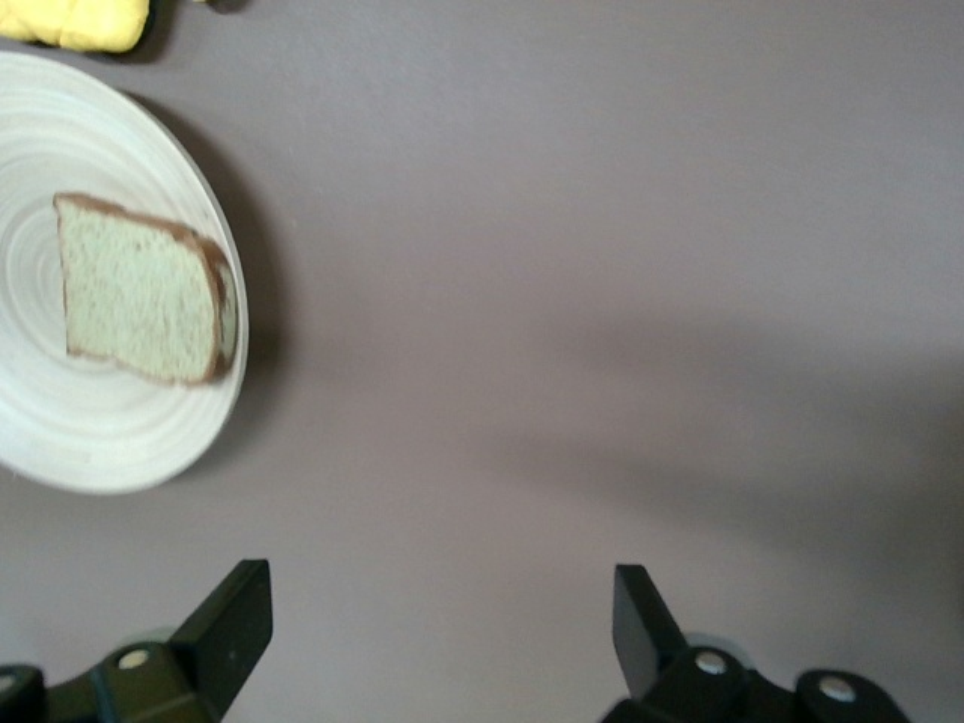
[request] In inches, what are the coordinates of the bread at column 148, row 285 in a camera-aligned frame (x right, y down, z forward) whose origin is the gripper's fingertip point?
[reply] (-8.5, -4.4, 8.8)
